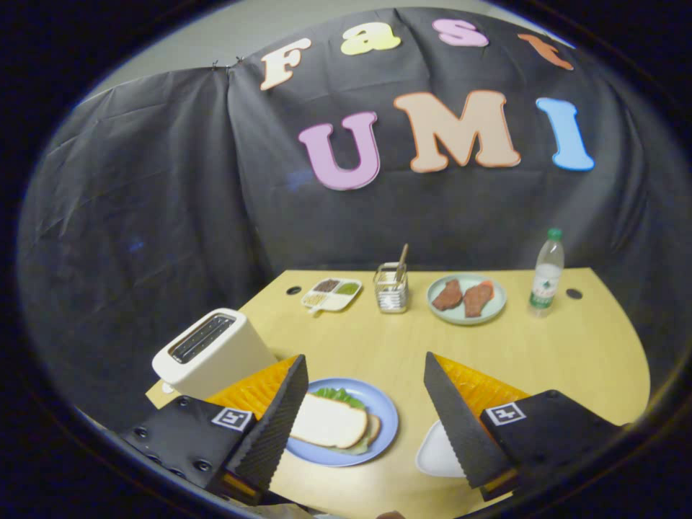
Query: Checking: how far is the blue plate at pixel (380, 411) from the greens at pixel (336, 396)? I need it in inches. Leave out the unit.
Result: 3.4
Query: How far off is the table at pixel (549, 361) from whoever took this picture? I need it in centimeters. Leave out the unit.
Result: 28.2
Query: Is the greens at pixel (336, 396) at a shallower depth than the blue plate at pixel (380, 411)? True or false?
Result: false
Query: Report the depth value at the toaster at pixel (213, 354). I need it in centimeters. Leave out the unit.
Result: 30.6
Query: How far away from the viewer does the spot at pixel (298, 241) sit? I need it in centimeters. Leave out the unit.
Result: 97.2
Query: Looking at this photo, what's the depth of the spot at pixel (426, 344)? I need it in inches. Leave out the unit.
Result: 17.6
